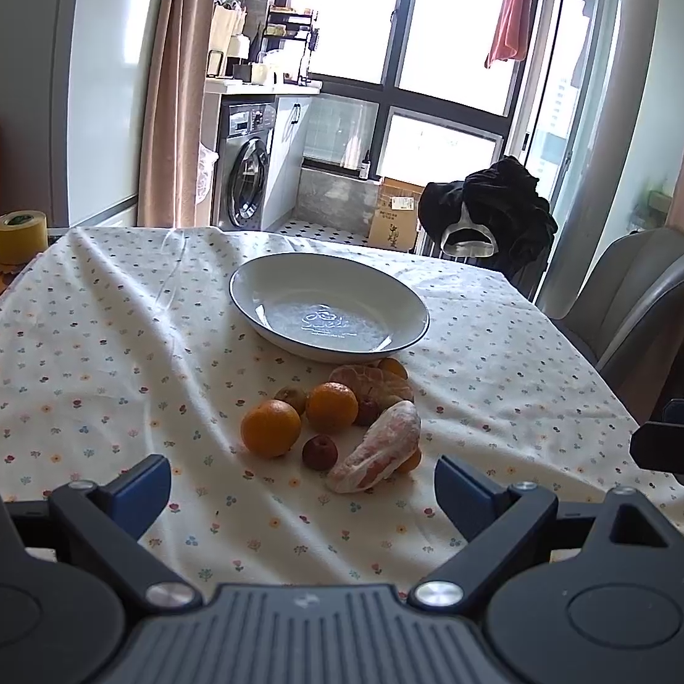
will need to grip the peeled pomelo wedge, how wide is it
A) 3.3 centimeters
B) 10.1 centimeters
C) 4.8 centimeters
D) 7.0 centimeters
A) 3.3 centimeters
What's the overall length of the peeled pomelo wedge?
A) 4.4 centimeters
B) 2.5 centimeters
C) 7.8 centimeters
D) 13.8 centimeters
C) 7.8 centimeters
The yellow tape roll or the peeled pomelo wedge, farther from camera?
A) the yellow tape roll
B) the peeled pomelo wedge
A) the yellow tape roll
